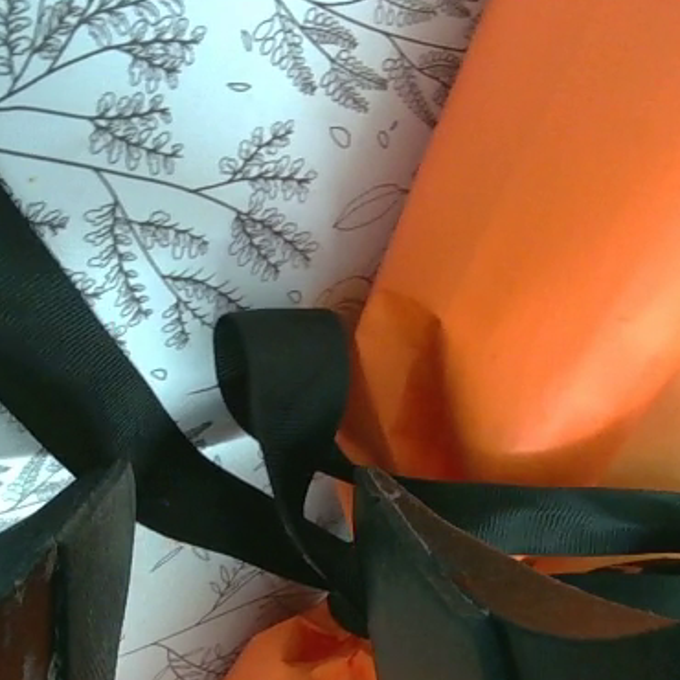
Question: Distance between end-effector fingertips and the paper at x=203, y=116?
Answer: approximately 3 inches

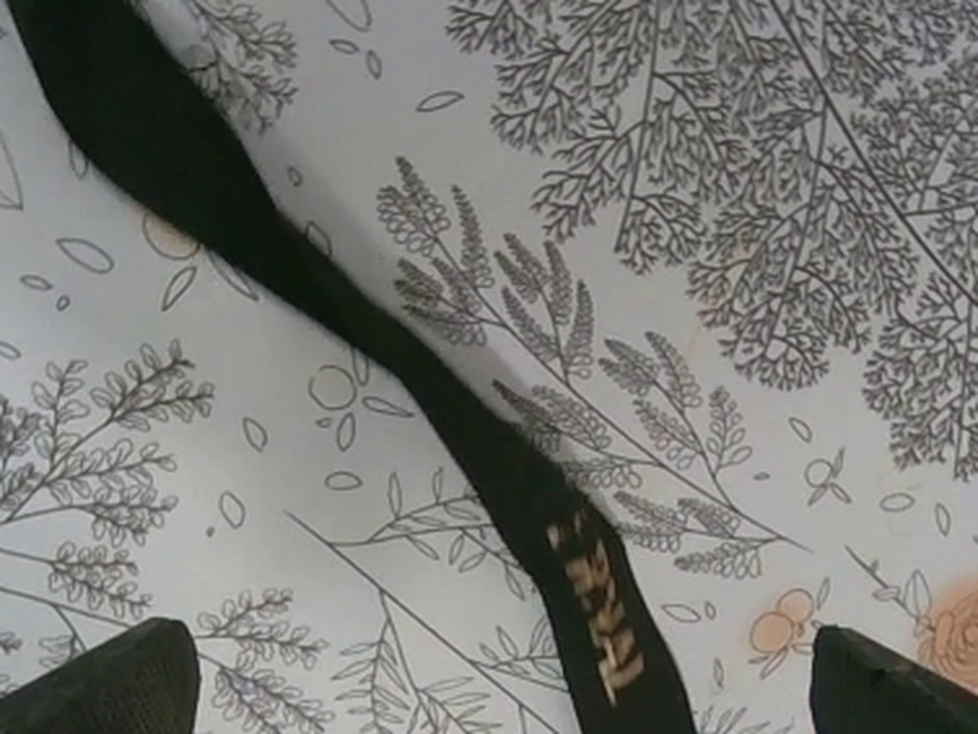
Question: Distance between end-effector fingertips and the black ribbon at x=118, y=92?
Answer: approximately 4 inches

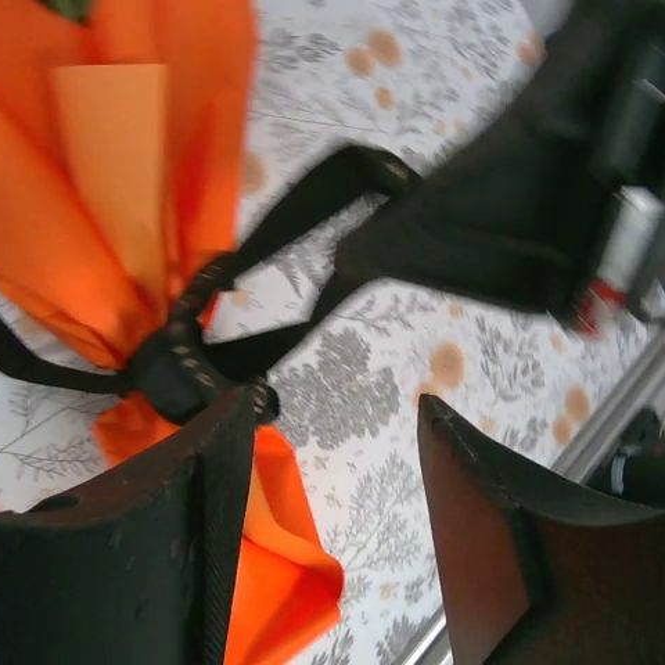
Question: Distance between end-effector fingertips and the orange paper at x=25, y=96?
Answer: approximately 10 inches

